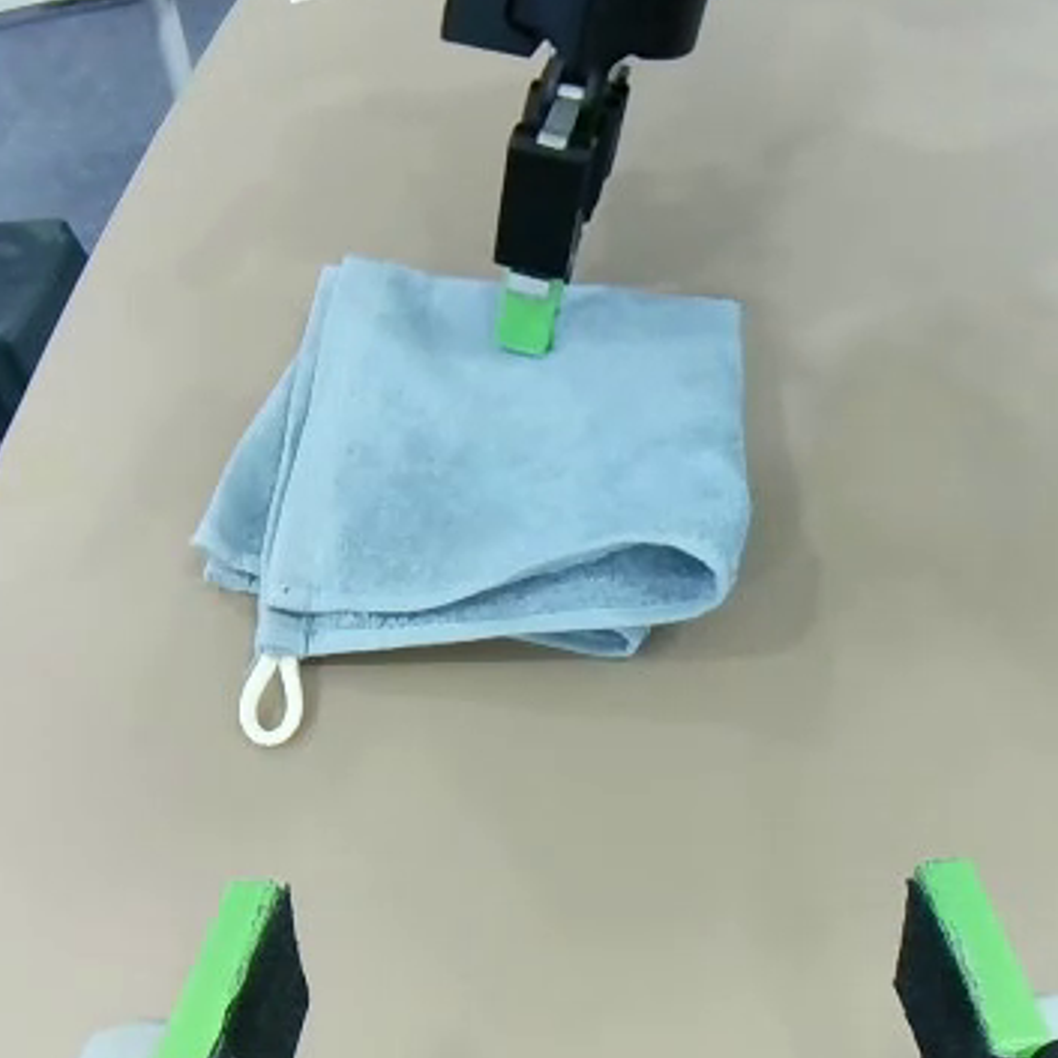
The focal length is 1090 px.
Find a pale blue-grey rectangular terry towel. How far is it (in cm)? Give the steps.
Position in the image: (427, 490)
Endpoints: (232, 457), (741, 457)
Apparent size = 741 - 232 = 509 px
Physical size ≈ 19.7 cm
Depth = focal length · physical size / apparent size = 1090 · 19.7 / 509 = 42.2 cm
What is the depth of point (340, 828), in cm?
33.7
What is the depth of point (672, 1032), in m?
0.303
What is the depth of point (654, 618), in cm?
36.1
